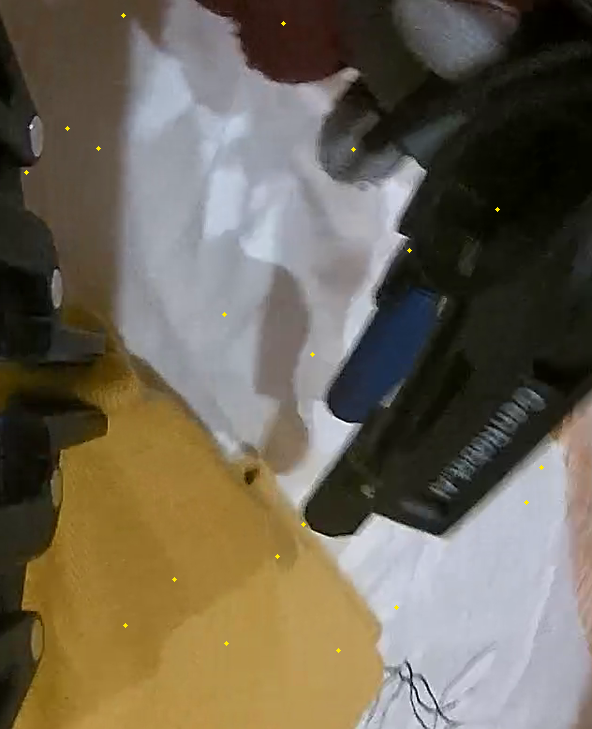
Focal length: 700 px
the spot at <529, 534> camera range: 49 cm
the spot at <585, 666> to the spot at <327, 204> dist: 70 cm
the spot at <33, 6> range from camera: 14 cm
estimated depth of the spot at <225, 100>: 19 cm
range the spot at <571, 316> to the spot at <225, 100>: 13 cm
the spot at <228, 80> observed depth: 19 cm
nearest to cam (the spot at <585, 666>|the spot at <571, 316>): the spot at <571, 316>
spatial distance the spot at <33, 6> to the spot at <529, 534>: 47 cm
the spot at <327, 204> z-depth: 24 cm
